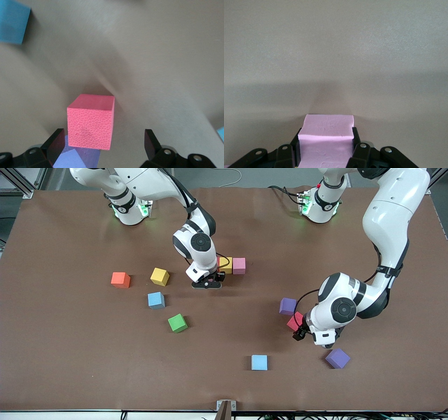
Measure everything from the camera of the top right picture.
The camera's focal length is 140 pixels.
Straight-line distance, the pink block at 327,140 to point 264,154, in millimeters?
52
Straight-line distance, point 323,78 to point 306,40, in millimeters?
53
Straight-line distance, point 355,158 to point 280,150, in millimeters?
61
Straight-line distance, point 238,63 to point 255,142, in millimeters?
113
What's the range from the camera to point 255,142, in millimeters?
192
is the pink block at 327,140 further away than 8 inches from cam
no
